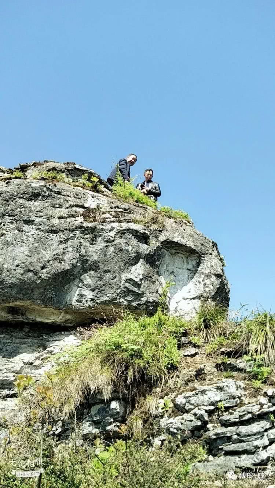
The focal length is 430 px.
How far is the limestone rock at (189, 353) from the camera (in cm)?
744.1
